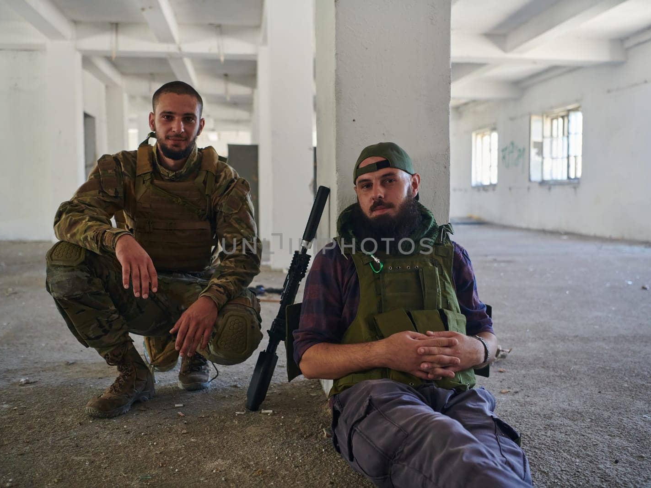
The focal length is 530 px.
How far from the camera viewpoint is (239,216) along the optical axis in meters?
2.13

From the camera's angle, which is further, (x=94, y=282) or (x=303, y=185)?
(x=303, y=185)

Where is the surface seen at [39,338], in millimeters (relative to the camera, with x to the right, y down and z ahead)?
(-1694, 561, 3153)

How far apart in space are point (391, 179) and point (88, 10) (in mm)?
8101

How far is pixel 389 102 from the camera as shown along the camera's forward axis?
2.01 meters

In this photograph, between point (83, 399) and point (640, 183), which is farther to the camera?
point (640, 183)

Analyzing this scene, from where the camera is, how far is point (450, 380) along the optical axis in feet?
4.97

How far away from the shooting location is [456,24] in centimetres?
864

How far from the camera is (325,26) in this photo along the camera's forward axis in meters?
2.14

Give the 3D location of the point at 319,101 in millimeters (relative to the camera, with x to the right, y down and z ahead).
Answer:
(-28, -638, 2379)

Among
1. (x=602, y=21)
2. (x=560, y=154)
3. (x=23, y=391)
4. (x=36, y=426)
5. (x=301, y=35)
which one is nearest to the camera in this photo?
(x=36, y=426)

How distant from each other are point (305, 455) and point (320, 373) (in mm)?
335

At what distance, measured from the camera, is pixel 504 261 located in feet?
22.0

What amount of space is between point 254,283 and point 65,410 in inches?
119

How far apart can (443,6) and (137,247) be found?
56.7 inches

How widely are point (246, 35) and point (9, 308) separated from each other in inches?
245

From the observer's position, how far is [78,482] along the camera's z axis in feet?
5.04

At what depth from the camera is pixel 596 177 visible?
1018 cm

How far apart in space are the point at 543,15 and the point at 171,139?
7839mm

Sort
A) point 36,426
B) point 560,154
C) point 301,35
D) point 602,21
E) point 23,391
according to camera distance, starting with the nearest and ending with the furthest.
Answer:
point 36,426, point 23,391, point 301,35, point 602,21, point 560,154

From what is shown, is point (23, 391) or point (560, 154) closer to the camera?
point (23, 391)

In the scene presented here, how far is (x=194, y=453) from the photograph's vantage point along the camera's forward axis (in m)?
1.71

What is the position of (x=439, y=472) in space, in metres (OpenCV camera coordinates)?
(0.25, 0.50, 1.16)
